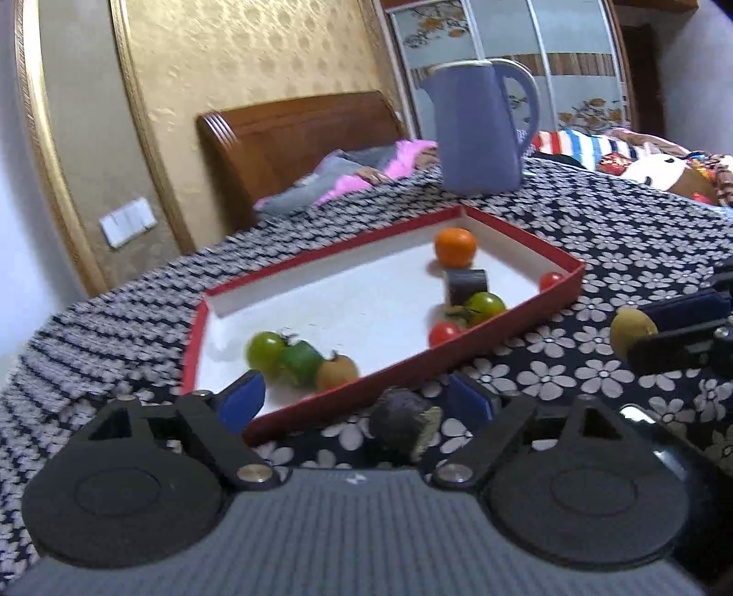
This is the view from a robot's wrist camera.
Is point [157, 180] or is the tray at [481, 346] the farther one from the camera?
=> point [157, 180]
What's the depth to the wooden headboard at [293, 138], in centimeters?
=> ~140.6 centimeters
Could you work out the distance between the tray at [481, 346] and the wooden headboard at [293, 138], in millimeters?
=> ~1440 millimeters
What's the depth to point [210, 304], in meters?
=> ~0.329 meters
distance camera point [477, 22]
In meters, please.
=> ~2.427 meters
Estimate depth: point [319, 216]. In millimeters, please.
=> ~595 millimeters
